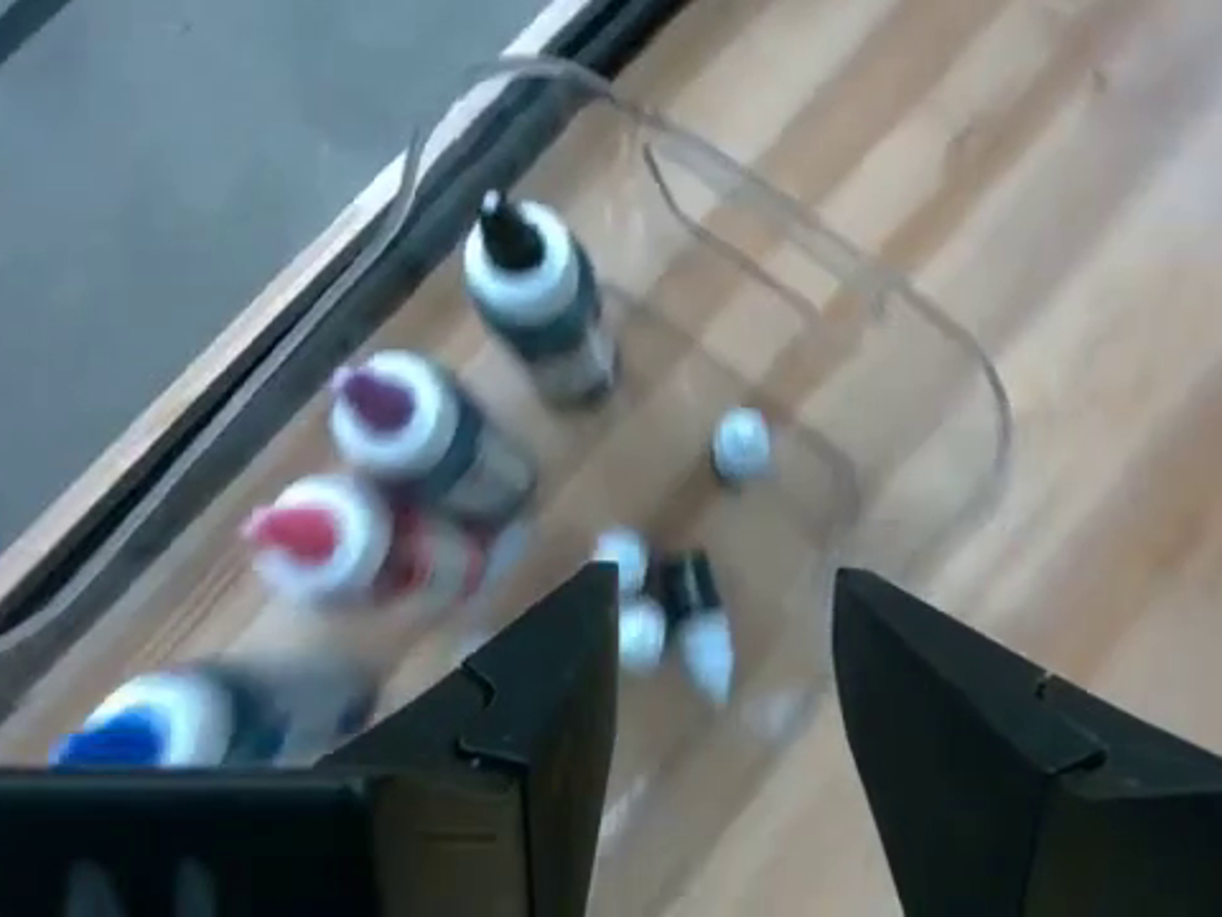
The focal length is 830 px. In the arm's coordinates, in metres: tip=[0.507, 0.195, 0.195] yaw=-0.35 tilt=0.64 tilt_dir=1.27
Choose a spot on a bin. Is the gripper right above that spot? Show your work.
Bin: pixel (940, 360)
Going straight down, the gripper lands at: (719, 672)
Offset right in the image: about 0.082 m
Offset up in the image: about 0.109 m
Image right, in the arm's axes = (cos(yaw), sin(yaw)) = (cos(-0.35), sin(-0.35)) = (0.939, -0.343)
Image up, in the arm's axes = (-sin(yaw), cos(yaw)) = (0.343, 0.939)
Move = offset right * image right + offset up * image up = 0.082 * (0.939, -0.343) + 0.109 * (0.343, 0.939) = (0.114, 0.074) m
New position = tip + move = (0.507, 0.195) + (0.114, 0.074) = (0.621, 0.269) m
Length of the move = sqrt(0.114^2 + 0.074^2) = 0.136 m
Lined up (within 0.02 m)? 0.136 >= 0.02, so no
